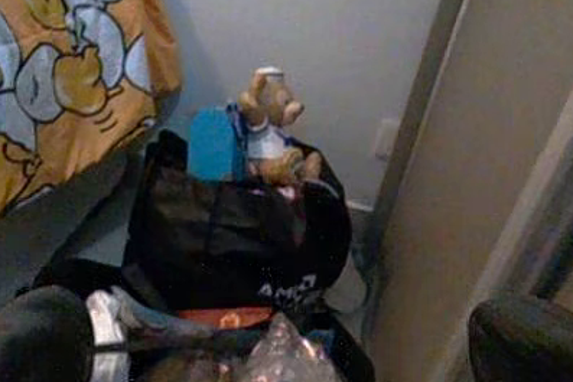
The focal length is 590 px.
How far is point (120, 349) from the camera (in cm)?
65.7
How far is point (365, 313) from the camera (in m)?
1.167
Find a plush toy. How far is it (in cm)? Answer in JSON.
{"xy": [270, 108], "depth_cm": 96.3}
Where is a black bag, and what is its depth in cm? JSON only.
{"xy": [210, 244], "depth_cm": 88.0}
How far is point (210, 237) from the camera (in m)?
0.879
